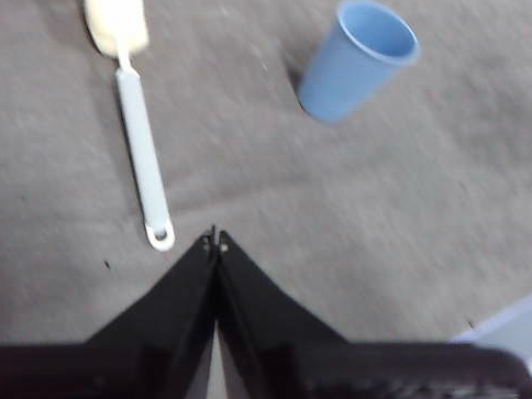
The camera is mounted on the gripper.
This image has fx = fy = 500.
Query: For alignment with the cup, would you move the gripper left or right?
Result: right
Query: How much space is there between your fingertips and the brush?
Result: approx. 0.294 m
